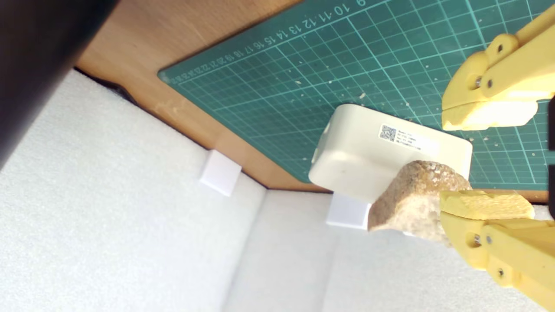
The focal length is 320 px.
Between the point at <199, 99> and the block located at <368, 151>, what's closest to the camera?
the block located at <368, 151>
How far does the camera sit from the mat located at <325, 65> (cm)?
29.3 cm
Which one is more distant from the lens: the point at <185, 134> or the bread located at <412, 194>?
the point at <185, 134>
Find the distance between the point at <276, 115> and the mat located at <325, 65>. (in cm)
12.6 cm
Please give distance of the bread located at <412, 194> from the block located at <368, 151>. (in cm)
6.7 cm
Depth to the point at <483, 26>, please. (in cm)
20.6 cm
